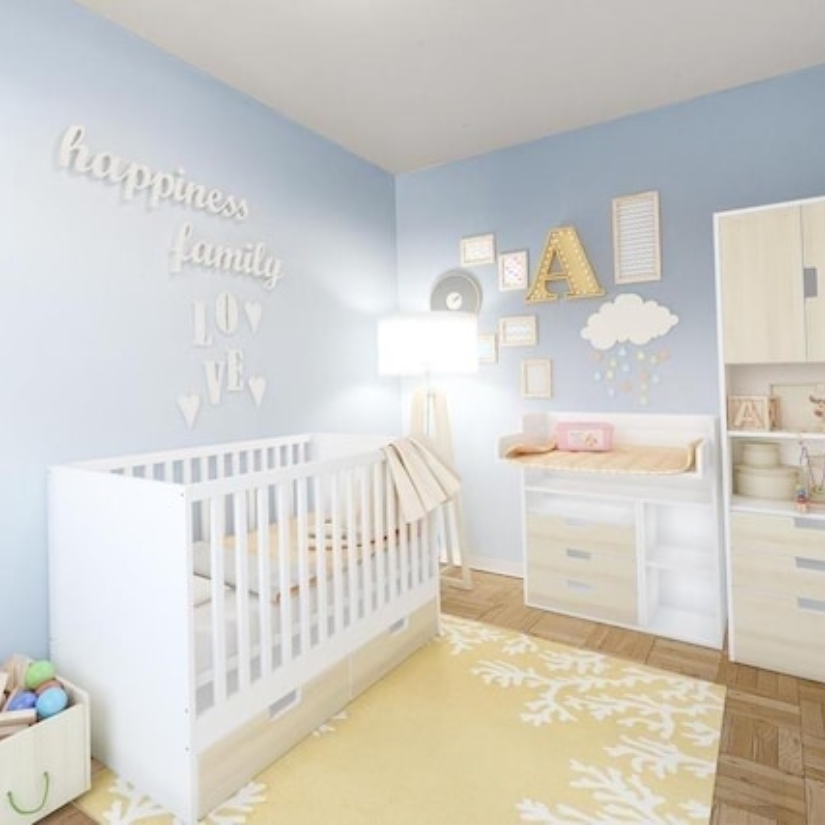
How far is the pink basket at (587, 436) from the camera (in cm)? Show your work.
Edges: (554, 435), (614, 437)
True span ≈ 29.4 cm
Span in pixels = sqrt((614 - 554)^2 + (437 - 435)^2) = 60 px
Focal length ≈ 610 px
Distance from the camera = focal length * true span / span in pixels = 610 * 29.4 / 60 = 298.9 cm
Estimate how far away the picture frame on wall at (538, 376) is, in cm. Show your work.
Edges: (536, 358), (536, 399)
True span ≈ 22.3 cm
Span in pixels = 399 - 358 = 41 px
Distance from the camera = focal length * true span / span in pixels = 610 * 22.3 / 41 = 331.8 cm
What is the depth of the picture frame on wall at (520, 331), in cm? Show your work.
Edges: (498, 331), (537, 331)
True span ≈ 21.6 cm
Span in pixels = 537 - 498 = 39 px
Distance from the camera = focal length * true span / span in pixels = 610 * 21.6 / 39 = 337.8 cm
